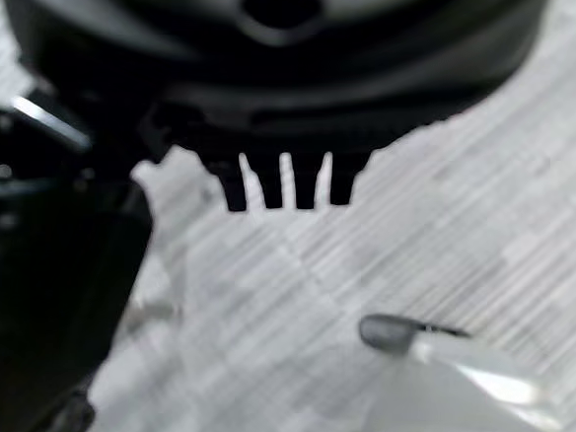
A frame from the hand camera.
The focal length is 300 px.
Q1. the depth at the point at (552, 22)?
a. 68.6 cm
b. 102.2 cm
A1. a.

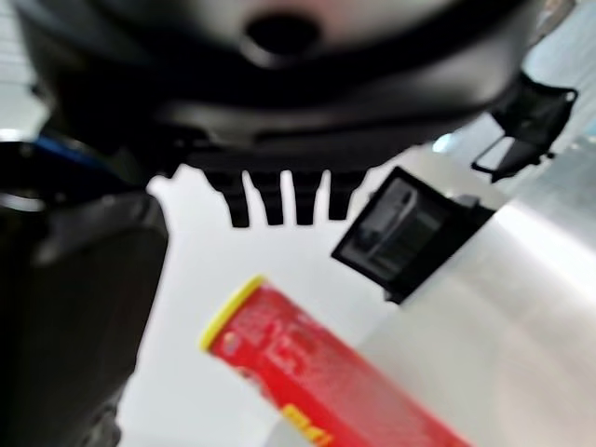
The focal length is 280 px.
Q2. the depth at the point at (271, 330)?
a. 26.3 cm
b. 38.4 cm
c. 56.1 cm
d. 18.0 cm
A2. d.

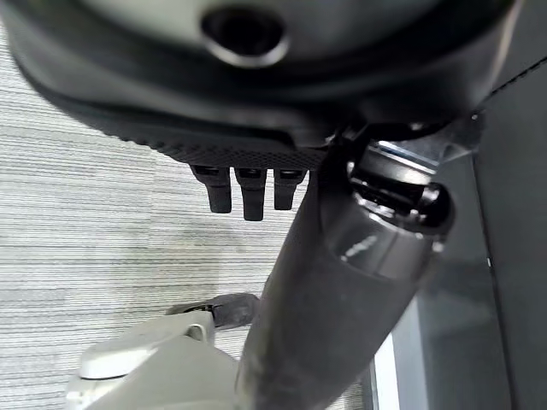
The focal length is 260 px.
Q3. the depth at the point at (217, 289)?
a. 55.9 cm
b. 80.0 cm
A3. a.

